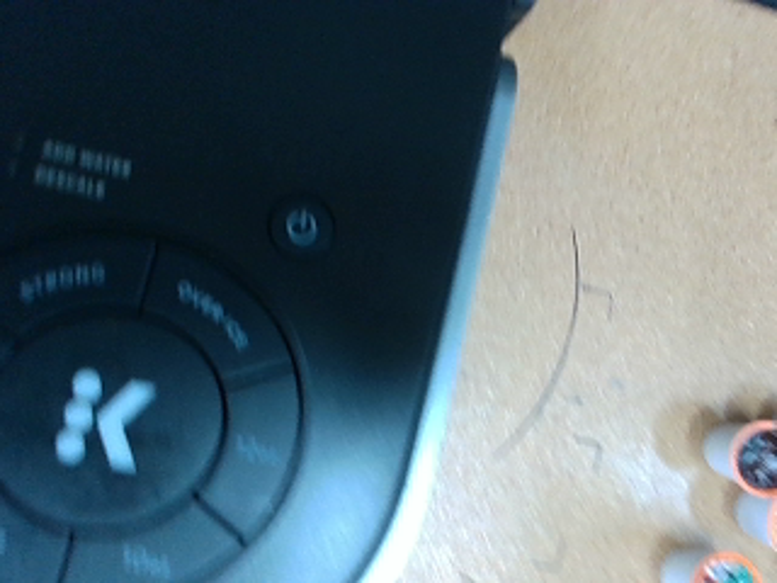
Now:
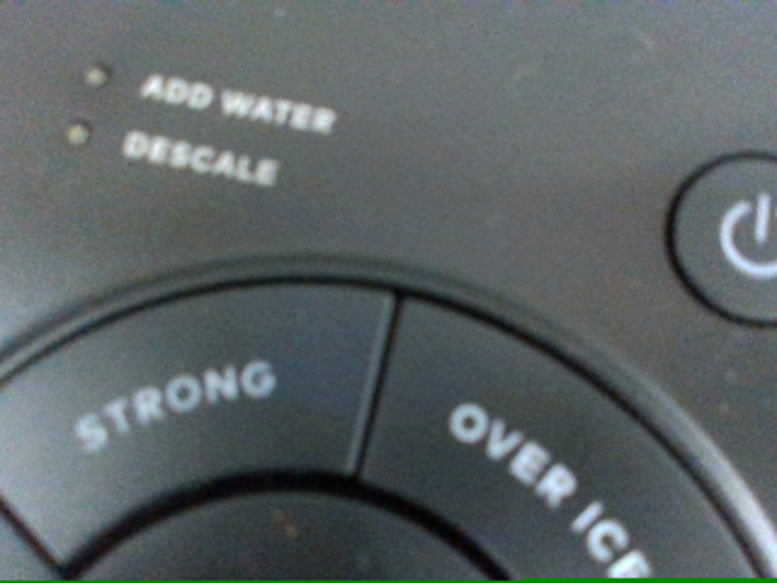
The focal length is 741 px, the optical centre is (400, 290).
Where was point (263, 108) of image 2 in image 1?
[99, 159]
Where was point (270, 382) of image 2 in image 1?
[102, 271]
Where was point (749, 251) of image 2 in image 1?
[298, 230]
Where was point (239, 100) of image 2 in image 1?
[88, 154]
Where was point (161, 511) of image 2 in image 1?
[57, 323]
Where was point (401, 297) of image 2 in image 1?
[160, 242]
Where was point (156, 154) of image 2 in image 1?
[49, 174]
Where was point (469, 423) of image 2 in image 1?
[184, 286]
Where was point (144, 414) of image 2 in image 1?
[49, 285]
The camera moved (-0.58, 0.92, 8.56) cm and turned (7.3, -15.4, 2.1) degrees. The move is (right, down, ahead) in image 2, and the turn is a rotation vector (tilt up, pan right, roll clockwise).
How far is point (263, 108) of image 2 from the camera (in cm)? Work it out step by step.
Match in image 1: (99, 159)
Lens distortion: small
With the camera's turn undone = (99, 159) rotated by (-7.3, 15.4, -2.1) degrees = (313, 267)
Parallax in y = 267 - 108 = 159 px
Pixels from centre = 267 - 290 = -23 px
Depth = (focal length * move down - pixels from centre * move ahead) / parallax = (741 * 0.92 - (-23) * 8.56) / 159 = (681.72 - (-196.88)) / 159 = 878.6 / 159 = 5.5 cm
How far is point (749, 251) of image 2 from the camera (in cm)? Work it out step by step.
Match in image 1: (298, 230)
Lens distortion: small
With the camera's turn undone = (298, 230) rotated by (-7.3, 15.4, -2.1) degrees = (498, 325)
Parallax in x = 498 - 749 = -251 px
Pixels from centre = 498 - 400 = 98 px
Depth = (focal length * move right - pixels from centre * move ahead) / parallax = (741 * (-0.58) - 98 * 8.56) / (-251) = (-429.78 - 838.88) / (-251) = -1268.66 / (-251) = 5.1 cm
